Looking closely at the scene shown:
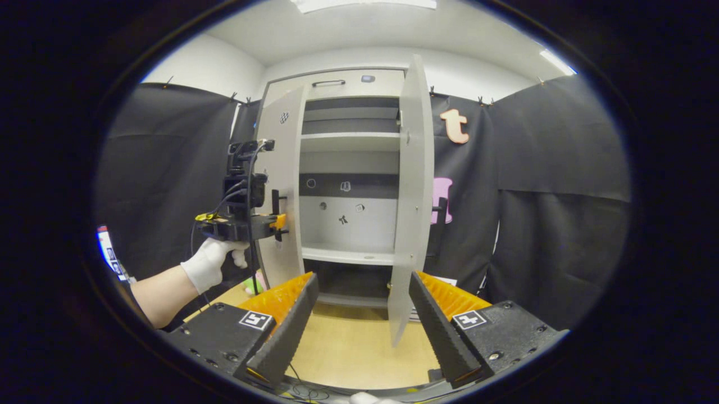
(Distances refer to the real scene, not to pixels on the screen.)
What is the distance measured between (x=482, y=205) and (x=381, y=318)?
3.258 feet

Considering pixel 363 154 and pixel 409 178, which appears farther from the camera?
pixel 363 154

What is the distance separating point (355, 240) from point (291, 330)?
84.2 centimetres

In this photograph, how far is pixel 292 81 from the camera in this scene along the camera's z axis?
1.567 feet

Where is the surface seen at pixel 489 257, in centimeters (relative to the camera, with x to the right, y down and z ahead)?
(96.5, 44.0, 104.9)

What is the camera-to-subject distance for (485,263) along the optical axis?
105.9cm

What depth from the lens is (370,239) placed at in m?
0.90

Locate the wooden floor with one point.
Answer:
(348,348)

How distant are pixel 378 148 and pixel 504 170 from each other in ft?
2.97

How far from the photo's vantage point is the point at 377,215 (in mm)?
878

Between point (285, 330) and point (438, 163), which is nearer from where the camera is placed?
point (285, 330)

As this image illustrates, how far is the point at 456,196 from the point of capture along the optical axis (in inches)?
40.16

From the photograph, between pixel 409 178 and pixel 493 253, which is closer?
pixel 409 178

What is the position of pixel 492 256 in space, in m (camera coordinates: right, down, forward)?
(0.992, 0.429, 1.047)

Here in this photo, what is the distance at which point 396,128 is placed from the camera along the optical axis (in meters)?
0.75

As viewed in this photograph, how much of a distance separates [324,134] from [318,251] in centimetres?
49.3

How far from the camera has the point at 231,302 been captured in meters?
0.58

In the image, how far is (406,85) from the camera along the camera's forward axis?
342 mm
